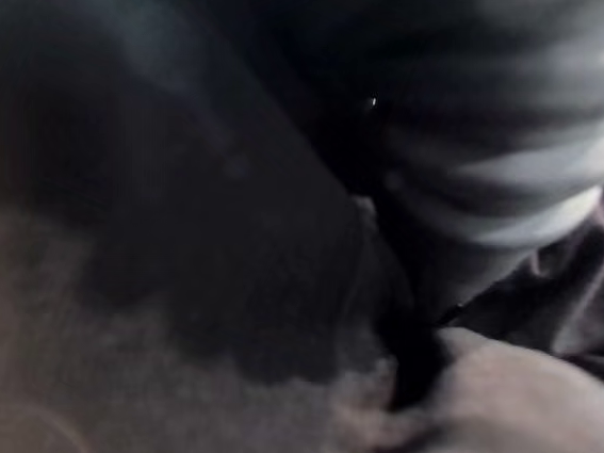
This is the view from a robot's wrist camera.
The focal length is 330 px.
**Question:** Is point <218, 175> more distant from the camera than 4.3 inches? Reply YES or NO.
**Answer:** NO

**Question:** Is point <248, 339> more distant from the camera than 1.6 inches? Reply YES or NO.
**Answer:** YES

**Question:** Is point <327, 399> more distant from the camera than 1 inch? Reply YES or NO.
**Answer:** YES

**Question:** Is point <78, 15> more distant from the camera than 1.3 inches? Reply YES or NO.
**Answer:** YES

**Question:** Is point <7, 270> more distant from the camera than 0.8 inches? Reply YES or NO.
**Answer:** YES

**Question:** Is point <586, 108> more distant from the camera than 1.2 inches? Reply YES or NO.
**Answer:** YES

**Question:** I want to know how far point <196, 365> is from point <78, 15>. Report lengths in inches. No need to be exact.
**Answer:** approx 2 inches

